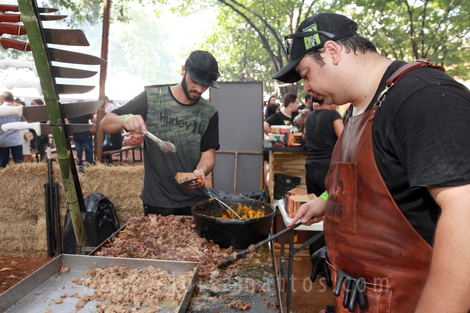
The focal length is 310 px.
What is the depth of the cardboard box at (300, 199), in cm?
310.0
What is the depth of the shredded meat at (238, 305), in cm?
143.0
